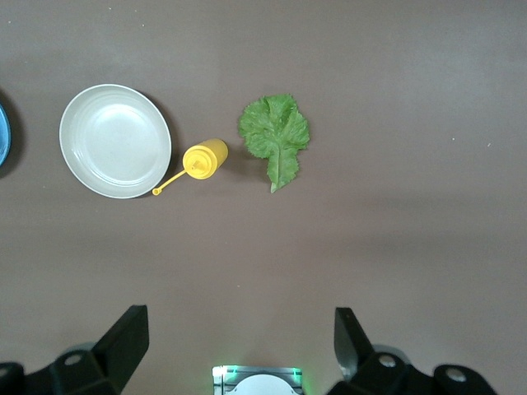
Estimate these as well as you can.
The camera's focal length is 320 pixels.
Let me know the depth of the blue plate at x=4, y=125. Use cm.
55.6 centimetres
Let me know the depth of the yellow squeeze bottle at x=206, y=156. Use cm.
42.8 centimetres
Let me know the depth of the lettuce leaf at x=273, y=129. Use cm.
54.8 centimetres
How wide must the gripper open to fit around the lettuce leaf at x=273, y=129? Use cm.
10.6 centimetres
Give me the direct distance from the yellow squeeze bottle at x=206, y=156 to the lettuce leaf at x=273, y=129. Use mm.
165 millimetres
